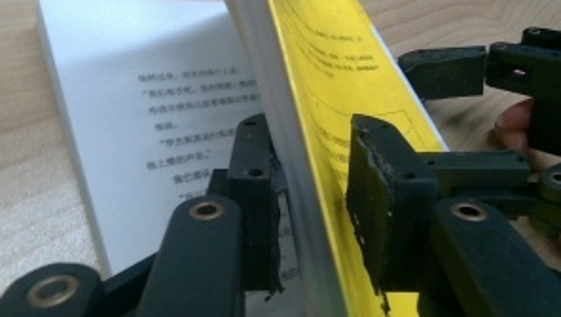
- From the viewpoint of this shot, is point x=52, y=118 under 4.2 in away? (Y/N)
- N
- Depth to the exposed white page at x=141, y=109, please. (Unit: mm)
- Around 147 mm
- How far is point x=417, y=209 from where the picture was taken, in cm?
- Around 7.8 cm
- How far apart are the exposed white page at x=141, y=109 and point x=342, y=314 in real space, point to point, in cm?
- Around 10.0 cm
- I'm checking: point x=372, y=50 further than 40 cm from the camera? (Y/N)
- N
